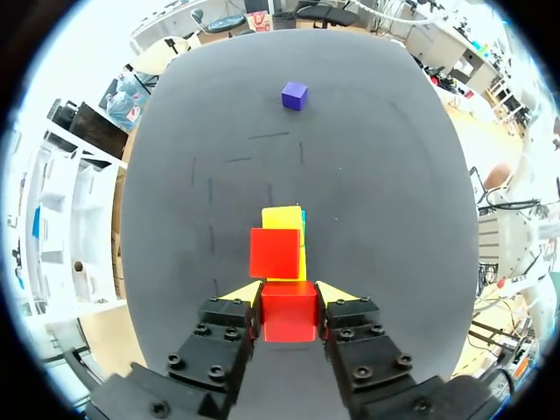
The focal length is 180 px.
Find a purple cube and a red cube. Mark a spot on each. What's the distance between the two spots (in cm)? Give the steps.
Purple cube: pixel (294, 94), depth ≈ 22.3 cm
Red cube: pixel (275, 247), depth ≈ 10.8 cm
Gap across the image ≈ 19.1 cm
Depth gap = 22.3 − 10.8 = 11.5 cm
Distance = √(gap across the image² + depth gap²) = √(19.1² + 11.5²) = 22.3 cm
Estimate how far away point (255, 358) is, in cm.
20.2
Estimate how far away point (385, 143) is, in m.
0.24
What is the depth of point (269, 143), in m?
0.25
